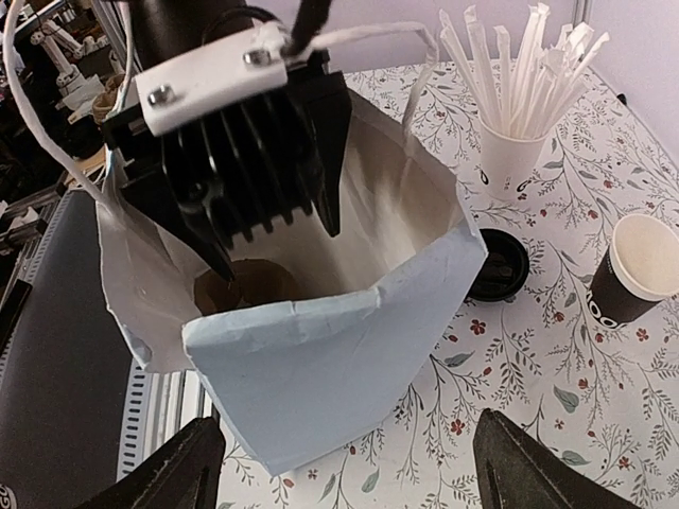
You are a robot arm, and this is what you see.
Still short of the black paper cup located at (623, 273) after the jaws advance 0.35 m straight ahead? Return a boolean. False
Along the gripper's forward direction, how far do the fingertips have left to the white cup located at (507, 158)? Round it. 0.31 m
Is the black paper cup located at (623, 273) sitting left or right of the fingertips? Right
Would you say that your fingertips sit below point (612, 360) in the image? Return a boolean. True
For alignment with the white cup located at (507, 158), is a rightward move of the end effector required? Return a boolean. True
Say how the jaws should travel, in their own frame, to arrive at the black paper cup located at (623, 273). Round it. Right 0.24 m, down 0.03 m, forward 0.15 m
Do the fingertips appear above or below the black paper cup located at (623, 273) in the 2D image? Below
